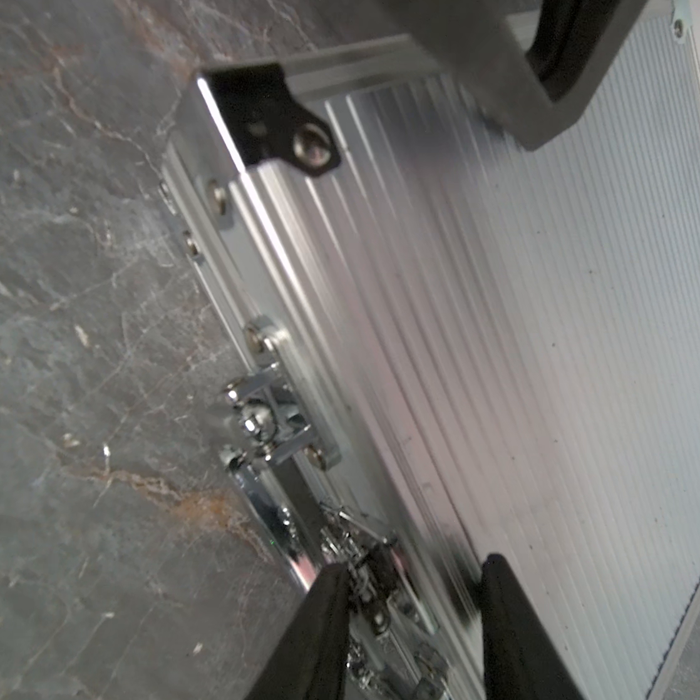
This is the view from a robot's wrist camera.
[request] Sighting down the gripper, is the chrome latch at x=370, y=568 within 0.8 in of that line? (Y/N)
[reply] Y
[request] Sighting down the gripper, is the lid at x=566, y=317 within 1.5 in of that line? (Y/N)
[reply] N
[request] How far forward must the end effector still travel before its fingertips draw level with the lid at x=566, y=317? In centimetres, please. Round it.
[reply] 5
